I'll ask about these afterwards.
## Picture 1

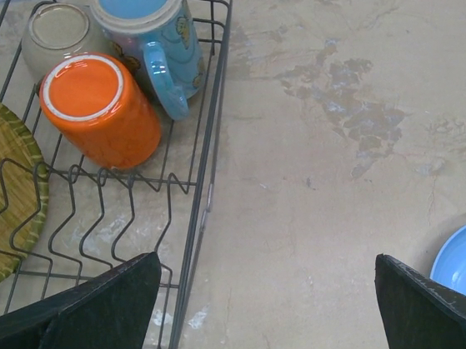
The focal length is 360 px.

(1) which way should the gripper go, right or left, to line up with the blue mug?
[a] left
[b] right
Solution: a
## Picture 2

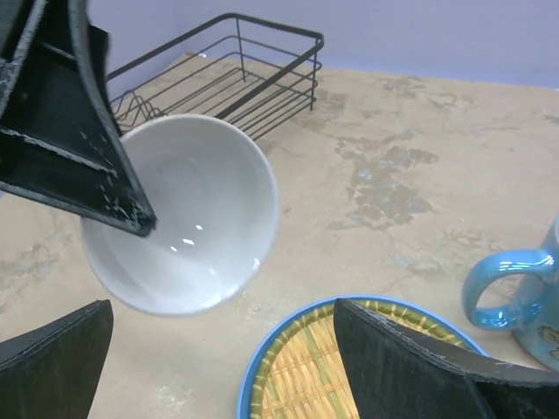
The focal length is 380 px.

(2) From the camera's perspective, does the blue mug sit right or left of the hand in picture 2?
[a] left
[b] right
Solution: b
